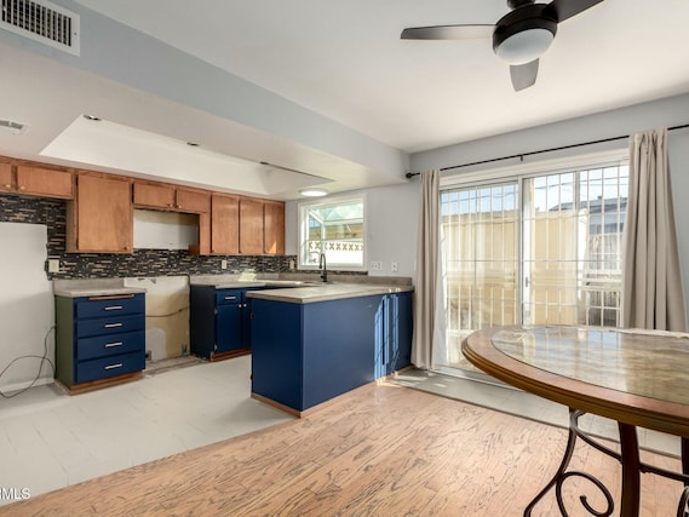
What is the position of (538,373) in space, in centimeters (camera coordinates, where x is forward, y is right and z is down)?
(114, 60, 36)

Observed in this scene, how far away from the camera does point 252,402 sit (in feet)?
9.95

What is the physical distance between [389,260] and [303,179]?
1.45 metres

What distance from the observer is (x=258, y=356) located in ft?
10.1

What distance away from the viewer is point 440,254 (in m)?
3.79

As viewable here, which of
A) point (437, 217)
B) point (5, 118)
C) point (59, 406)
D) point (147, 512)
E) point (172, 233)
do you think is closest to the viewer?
point (147, 512)

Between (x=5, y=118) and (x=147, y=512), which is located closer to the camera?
(x=147, y=512)

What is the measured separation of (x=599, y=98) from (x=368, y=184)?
2239 mm

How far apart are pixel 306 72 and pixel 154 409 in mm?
2802

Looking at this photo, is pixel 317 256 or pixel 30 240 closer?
pixel 30 240

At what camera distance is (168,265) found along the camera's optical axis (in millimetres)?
4410

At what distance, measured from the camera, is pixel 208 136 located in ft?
8.53

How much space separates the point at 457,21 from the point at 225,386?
336 cm

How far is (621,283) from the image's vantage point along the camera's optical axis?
2.92m

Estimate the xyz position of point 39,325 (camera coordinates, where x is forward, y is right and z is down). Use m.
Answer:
(3.39, -2.98, 0.65)

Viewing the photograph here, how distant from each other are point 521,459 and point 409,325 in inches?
74.4

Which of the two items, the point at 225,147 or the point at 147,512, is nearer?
the point at 147,512

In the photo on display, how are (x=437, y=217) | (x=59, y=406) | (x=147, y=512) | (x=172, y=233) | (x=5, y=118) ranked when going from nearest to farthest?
(x=147, y=512), (x=5, y=118), (x=59, y=406), (x=437, y=217), (x=172, y=233)

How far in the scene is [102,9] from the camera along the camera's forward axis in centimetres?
169

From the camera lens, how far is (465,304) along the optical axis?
3888 millimetres

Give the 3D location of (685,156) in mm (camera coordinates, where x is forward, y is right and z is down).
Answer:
(2690, 2469, -738)

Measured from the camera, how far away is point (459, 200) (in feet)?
12.9

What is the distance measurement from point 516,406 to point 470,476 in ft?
4.01
